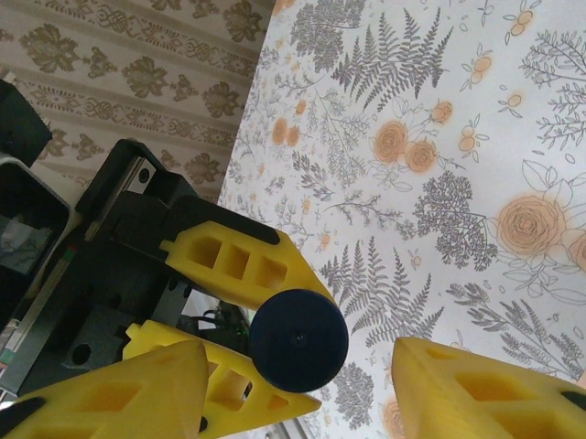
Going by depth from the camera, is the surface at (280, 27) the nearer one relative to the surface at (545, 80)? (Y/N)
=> N
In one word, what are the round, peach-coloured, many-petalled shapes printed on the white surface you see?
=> Flowers
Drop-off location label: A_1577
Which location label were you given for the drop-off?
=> A_1577
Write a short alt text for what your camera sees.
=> A dark blue round cap held by a yellow robot gripper in front of a white surface with a floral print.
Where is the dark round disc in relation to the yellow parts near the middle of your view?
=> Between two yellow gripper fingers
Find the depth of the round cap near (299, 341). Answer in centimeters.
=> 9.3 cm
